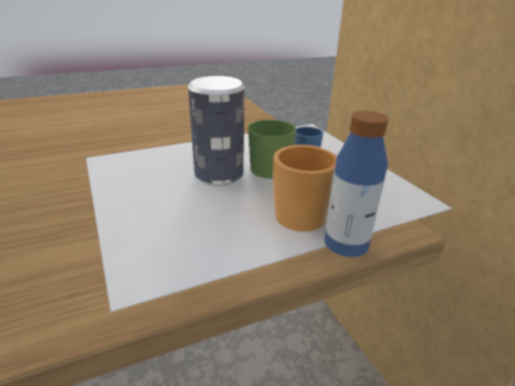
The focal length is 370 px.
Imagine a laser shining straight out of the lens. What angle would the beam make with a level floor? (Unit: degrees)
31

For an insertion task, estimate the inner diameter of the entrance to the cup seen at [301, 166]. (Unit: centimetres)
6

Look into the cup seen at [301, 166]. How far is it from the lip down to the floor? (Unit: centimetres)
7

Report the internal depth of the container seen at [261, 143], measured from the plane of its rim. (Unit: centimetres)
6

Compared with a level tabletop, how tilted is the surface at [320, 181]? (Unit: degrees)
89

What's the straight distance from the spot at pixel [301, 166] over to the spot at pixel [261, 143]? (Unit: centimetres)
7

